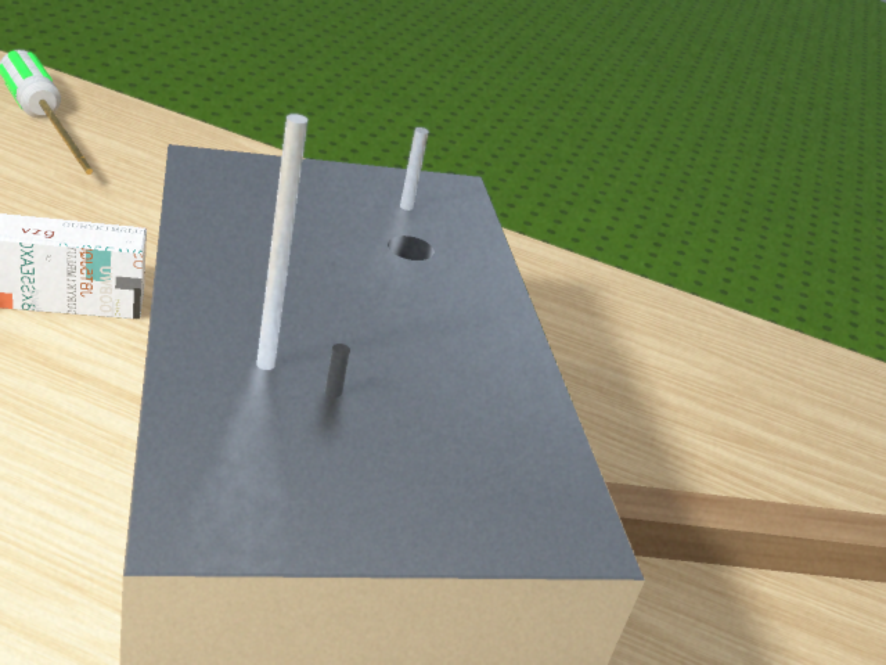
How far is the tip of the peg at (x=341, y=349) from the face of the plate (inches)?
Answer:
roughly 0.5 inches
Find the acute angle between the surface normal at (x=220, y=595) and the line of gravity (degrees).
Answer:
roughly 90 degrees
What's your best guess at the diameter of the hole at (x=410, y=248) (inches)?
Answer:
roughly 0.6 inches
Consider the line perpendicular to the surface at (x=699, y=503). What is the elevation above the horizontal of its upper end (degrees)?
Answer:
roughly 90 degrees
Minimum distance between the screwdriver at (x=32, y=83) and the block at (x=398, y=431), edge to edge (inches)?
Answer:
roughly 3.9 inches
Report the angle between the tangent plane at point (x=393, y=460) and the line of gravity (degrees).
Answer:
roughly 90 degrees
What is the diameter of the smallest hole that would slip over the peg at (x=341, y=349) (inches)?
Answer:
roughly 0.2 inches
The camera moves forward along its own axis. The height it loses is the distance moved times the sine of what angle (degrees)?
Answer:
roughly 34 degrees
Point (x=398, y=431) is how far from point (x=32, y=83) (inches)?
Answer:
roughly 13.0 inches
